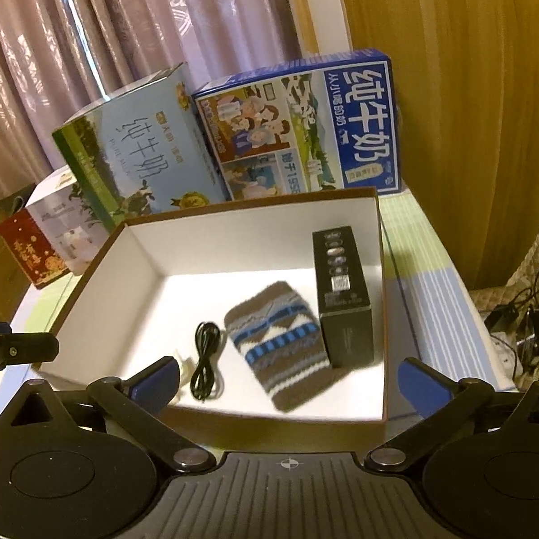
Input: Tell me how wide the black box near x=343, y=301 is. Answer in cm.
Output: About 4.2 cm.
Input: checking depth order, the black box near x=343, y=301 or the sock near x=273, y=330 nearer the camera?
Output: The black box.
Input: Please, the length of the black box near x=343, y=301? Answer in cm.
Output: About 14.4 cm.
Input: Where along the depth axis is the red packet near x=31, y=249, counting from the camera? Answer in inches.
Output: About 19.9 in.
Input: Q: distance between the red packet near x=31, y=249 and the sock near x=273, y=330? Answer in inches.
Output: About 20.4 in.
